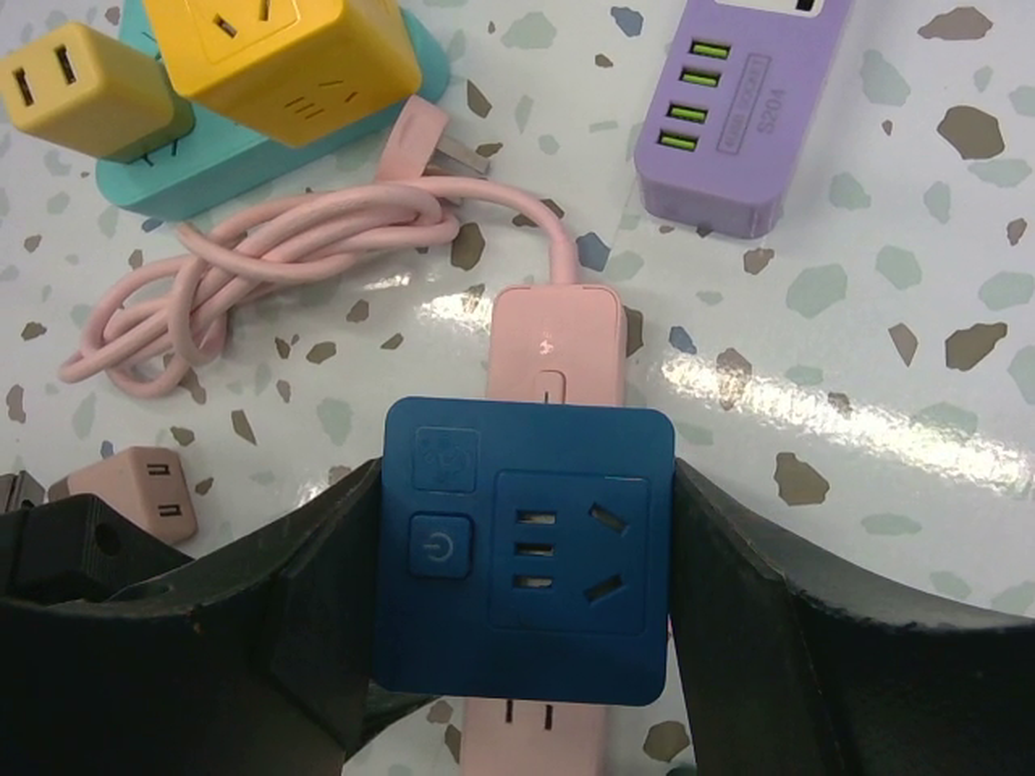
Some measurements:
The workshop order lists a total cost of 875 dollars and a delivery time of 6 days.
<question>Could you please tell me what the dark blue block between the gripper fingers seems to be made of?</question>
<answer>Hard plastic</answer>
<question>For this image, determine the depth of the pink power strip at column 553, row 340. Answer in cm. Digits only.</question>
<answer>20.9</answer>
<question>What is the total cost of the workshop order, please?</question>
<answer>The total cost of the workshop order is 875 dollars.</answer>
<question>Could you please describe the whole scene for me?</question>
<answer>A dark blue socket block sits between two black gripper fingers, above a pink power strip with a bundled cord. Around it on a glossy white speckled surface are a purple strip with USB ports, a teal strip with yellow blocks on it, and a small pink block.</answer>
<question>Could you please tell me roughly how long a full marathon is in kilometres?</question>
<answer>About 42.2 kilometres</answer>
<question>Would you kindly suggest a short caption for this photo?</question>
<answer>Colourful power sockets on a speckled surface</answer>
